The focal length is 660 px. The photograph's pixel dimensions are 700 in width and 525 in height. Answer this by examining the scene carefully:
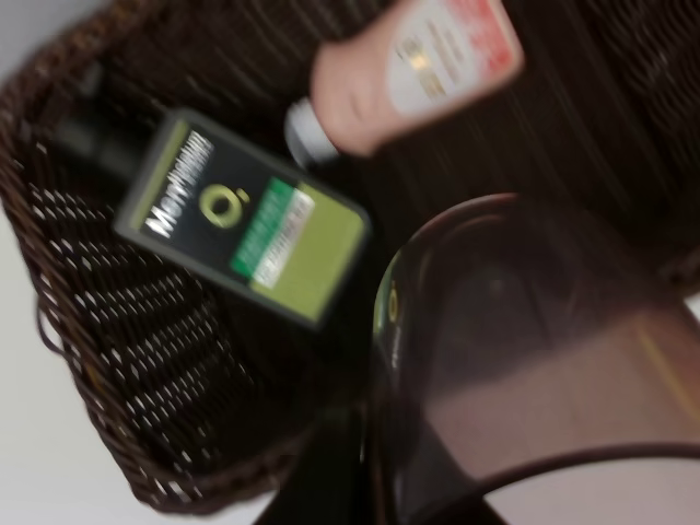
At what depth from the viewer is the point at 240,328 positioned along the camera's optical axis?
13.76 inches

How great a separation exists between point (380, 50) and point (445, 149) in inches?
2.32

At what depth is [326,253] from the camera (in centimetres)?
30.2

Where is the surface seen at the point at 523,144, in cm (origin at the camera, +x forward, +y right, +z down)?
(31.7, 8.2, -5.5)

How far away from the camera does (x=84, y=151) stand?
0.277 metres

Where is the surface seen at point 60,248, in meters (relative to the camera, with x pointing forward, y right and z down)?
(0.284, -0.122, -0.005)

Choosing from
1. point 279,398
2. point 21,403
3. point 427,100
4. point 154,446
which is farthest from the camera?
point 21,403

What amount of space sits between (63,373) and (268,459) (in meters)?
0.186

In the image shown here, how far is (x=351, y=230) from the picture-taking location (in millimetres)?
303

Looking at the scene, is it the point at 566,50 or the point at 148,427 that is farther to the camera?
the point at 566,50

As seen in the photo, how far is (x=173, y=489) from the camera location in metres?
0.261

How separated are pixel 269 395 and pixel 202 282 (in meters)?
0.069

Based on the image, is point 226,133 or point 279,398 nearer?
point 226,133

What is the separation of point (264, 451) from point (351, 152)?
146 mm

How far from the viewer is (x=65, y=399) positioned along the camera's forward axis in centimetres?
38.3

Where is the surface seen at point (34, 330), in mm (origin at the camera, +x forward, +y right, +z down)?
(386, -182, 41)

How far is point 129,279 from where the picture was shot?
312mm

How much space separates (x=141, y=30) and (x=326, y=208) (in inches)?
4.15

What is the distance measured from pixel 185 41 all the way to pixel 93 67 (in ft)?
0.129

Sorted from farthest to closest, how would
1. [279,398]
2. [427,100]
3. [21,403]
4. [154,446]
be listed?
[21,403] → [279,398] → [427,100] → [154,446]

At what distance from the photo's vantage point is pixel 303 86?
333 mm

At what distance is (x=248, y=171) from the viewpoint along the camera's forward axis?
28.7 cm

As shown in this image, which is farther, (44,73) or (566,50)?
(566,50)
